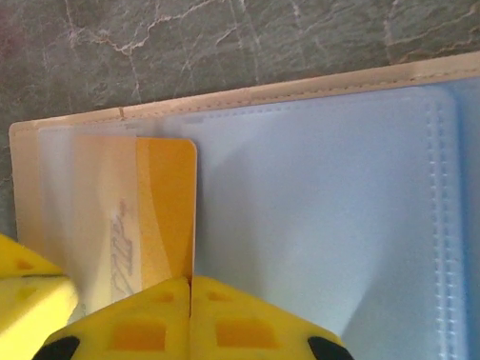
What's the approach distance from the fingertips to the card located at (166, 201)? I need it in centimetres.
About 1.8 cm.
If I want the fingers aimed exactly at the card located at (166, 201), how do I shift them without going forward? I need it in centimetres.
0.8 cm to the left; 1.7 cm up.
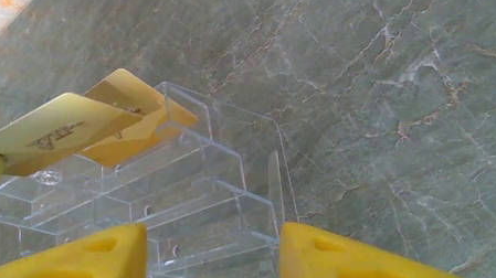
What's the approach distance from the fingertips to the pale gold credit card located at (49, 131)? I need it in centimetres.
About 10.9 cm.
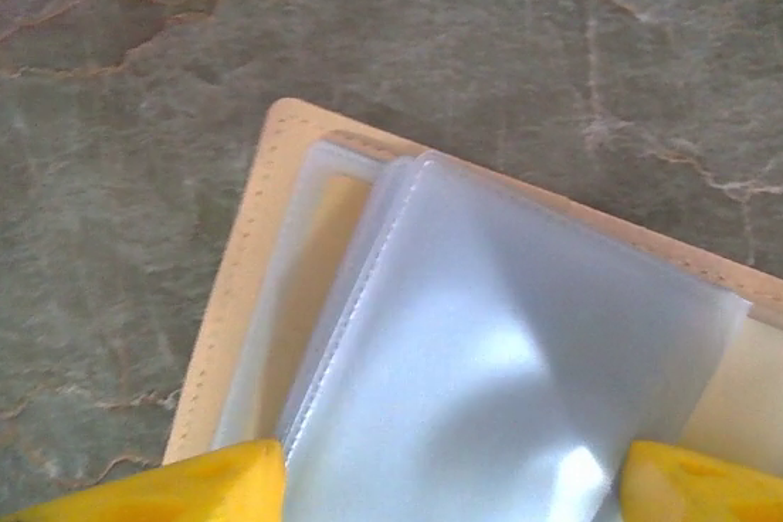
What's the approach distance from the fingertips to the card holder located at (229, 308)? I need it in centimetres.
About 3.4 cm.
